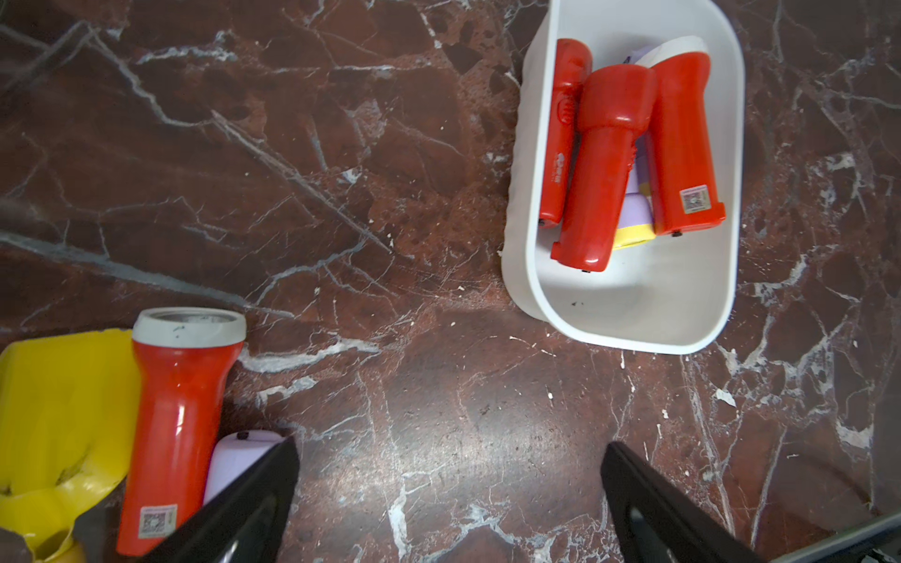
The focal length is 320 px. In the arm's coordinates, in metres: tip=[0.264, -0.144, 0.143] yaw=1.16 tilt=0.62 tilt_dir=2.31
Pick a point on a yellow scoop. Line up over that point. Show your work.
Yellow scoop: pixel (76, 462)
Spot straight below the gripper: (397, 373)
Offset right in the picture ≈ -0.160 m
Offset up in the picture ≈ -0.027 m
Picture right, in the arm's axes = (cos(yaw), sin(yaw)) = (cos(1.16), sin(1.16)) = (0.399, 0.917)
Picture up, in the arm's axes = (-sin(yaw), cos(yaw)) = (-0.917, 0.399)
Move = offset right * picture right + offset up * picture up = -0.160 * (0.399, 0.917) + (-0.027) * (-0.917, 0.399) = (-0.039, -0.157) m
New position = tip + move = (0.264, -0.144) + (-0.039, -0.157) = (0.225, -0.301) m
Distance to move = sqrt((-0.039)^2 + (-0.157)^2) = 0.162 m
Lined up already (within 0.02 m)? 0.162 >= 0.02, so no
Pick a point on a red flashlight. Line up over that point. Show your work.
Red flashlight: pixel (621, 87)
Spot straight below the gripper: (397, 373)
Offset right in the picture ≈ 0.131 m
Offset up in the picture ≈ 0.173 m
Picture right, in the arm's axes = (cos(yaw), sin(yaw)) = (cos(1.16), sin(1.16)) = (0.399, 0.917)
Picture up, in the arm's axes = (-sin(yaw), cos(yaw)) = (-0.917, 0.399)
Move = offset right * picture right + offset up * picture up = 0.131 * (0.399, 0.917) + 0.173 * (-0.917, 0.399) = (-0.106, 0.189) m
New position = tip + move = (0.264, -0.144) + (-0.106, 0.189) = (0.158, 0.045) m
Distance to move = sqrt((-0.106)^2 + 0.189^2) = 0.217 m
Lined up already (within 0.02 m)? 0.217 >= 0.02, so no
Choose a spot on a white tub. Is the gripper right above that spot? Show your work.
White tub: pixel (658, 303)
Spot straight below the gripper: (397, 373)
Offset right in the picture ≈ 0.214 m
Offset up in the picture ≈ 0.044 m
Picture right, in the arm's axes = (cos(yaw), sin(yaw)) = (cos(1.16), sin(1.16)) = (0.399, 0.917)
Picture up, in the arm's axes = (-sin(yaw), cos(yaw)) = (-0.917, 0.399)
Move = offset right * picture right + offset up * picture up = 0.214 * (0.399, 0.917) + 0.044 * (-0.917, 0.399) = (0.045, 0.214) m
New position = tip + move = (0.264, -0.144) + (0.045, 0.214) = (0.309, 0.070) m
Distance to move = sqrt(0.045^2 + 0.214^2) = 0.219 m
Lined up (within 0.02 m)? 0.219 >= 0.02, so no
